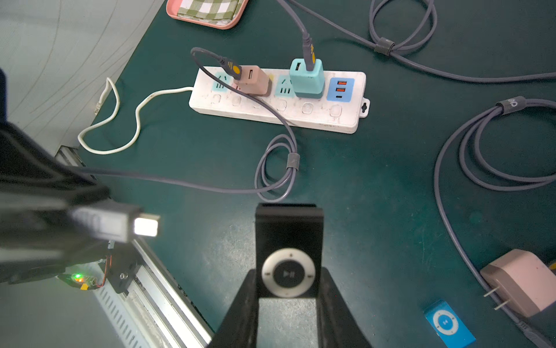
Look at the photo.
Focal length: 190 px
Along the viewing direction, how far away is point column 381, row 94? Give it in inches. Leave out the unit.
11.5
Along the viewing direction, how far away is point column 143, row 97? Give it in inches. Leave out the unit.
18.0
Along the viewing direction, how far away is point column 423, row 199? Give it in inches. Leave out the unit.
9.9
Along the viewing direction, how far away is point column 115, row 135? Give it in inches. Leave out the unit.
18.1
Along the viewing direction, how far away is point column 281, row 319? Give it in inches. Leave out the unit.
10.7
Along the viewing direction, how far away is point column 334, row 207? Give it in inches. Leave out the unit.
11.0
